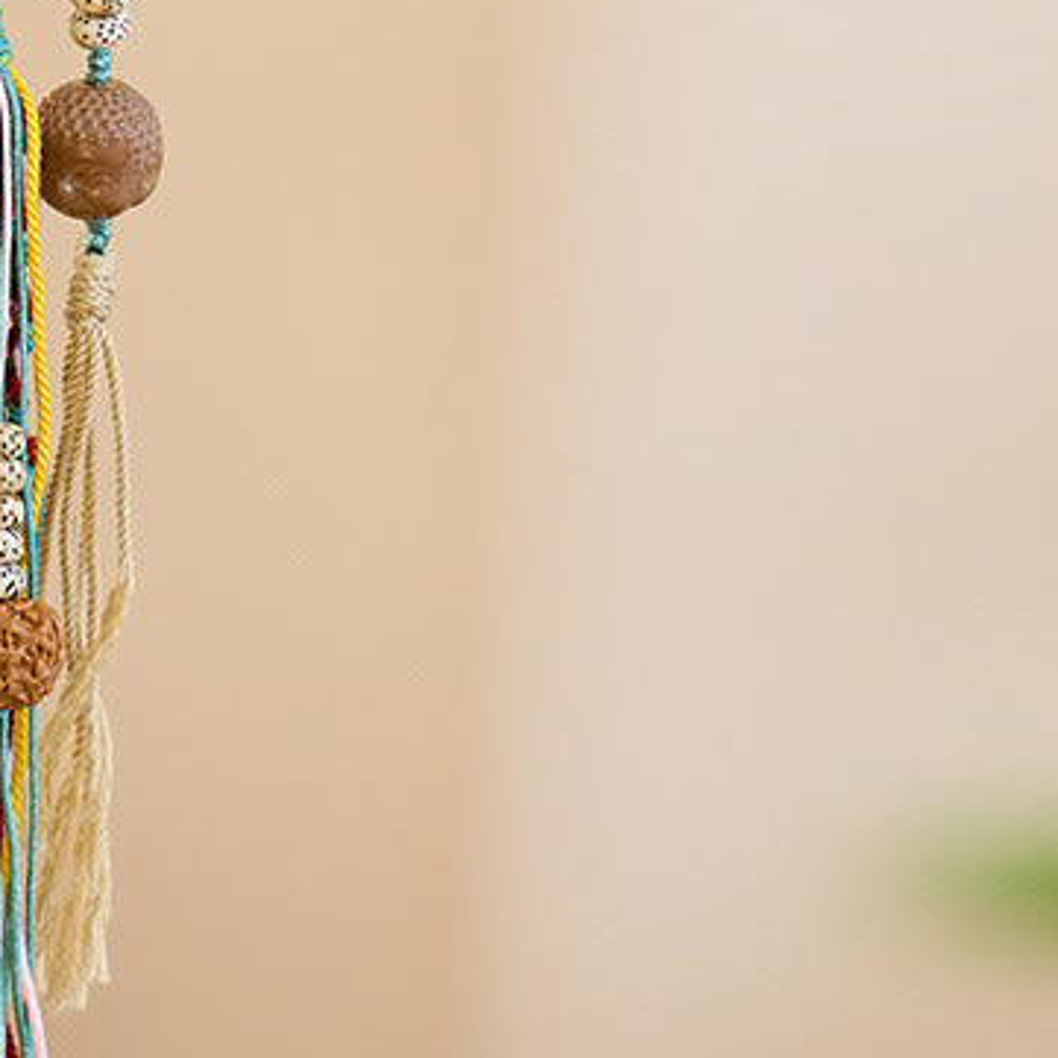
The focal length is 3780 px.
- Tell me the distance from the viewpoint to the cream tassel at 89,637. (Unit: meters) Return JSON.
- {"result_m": 0.395}
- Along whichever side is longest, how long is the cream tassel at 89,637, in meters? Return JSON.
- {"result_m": 0.078}
